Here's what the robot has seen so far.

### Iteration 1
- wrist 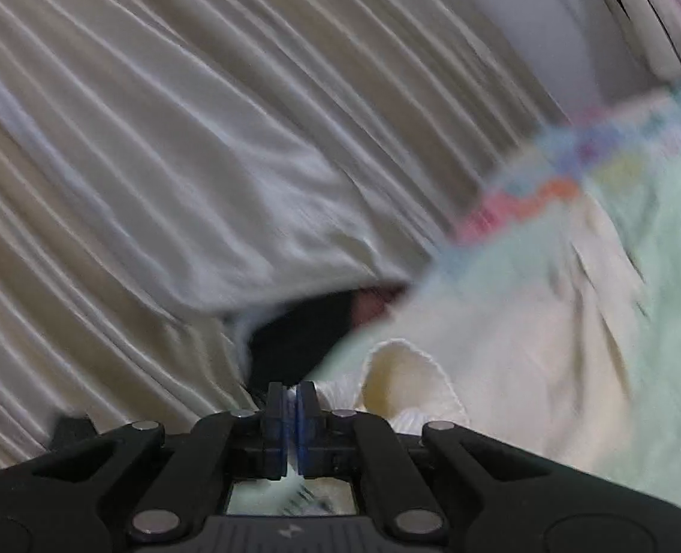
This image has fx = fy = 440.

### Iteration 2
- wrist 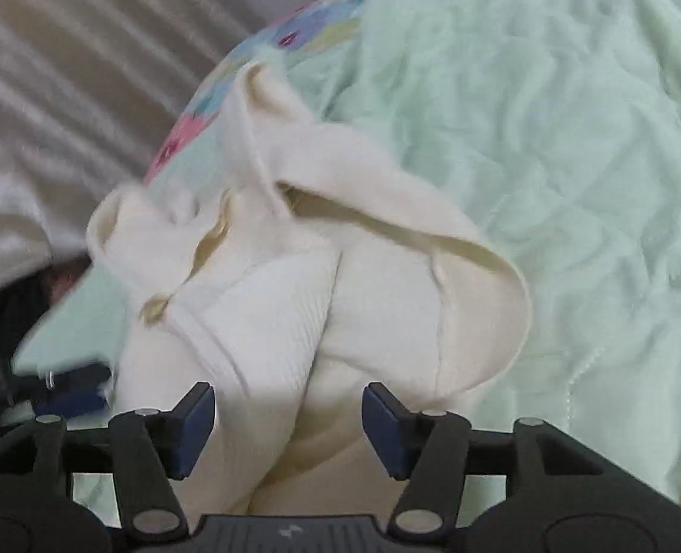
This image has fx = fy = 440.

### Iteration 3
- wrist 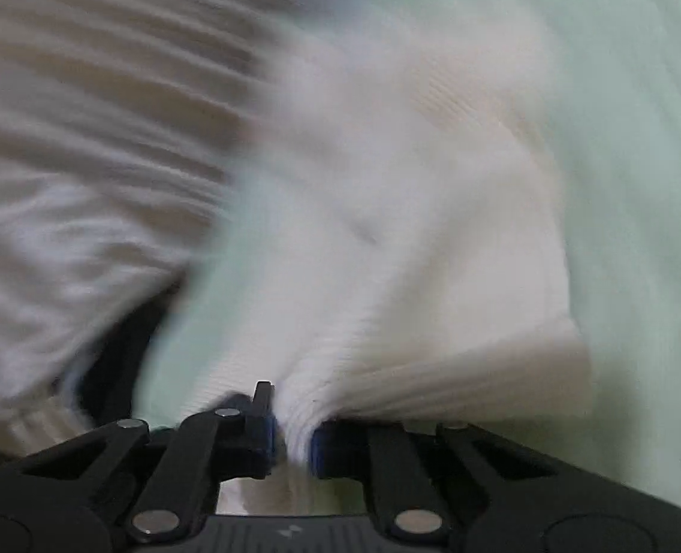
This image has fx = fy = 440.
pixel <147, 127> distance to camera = 102 cm
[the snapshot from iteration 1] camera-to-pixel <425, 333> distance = 69 cm
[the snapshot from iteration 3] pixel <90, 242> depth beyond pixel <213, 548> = 72 cm
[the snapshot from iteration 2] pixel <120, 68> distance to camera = 100 cm
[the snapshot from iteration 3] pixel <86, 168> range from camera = 87 cm
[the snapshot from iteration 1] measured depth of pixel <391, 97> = 126 cm
